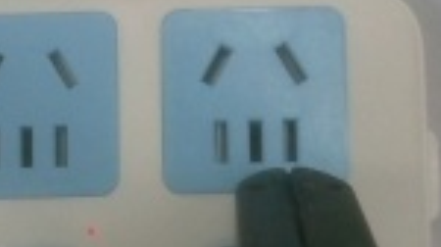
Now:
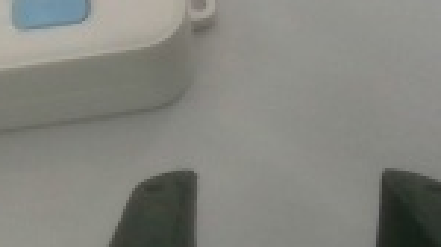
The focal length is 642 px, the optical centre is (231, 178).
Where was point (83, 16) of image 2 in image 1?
out of view
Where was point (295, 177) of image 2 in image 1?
out of view
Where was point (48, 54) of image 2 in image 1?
out of view
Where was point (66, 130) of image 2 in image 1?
out of view
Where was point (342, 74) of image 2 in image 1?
out of view
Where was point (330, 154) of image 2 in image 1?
out of view
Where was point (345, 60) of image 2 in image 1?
out of view
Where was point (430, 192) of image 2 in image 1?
on the gripper
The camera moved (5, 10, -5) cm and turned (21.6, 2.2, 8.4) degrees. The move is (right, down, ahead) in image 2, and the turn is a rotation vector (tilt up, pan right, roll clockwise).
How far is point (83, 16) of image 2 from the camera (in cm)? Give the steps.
In image 1: out of view, so can't triangulate
Depth by eye ~ 15.2 cm
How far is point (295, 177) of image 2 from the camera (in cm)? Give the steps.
In image 1: out of view, so can't triangulate
Depth by eye ~ 16.7 cm
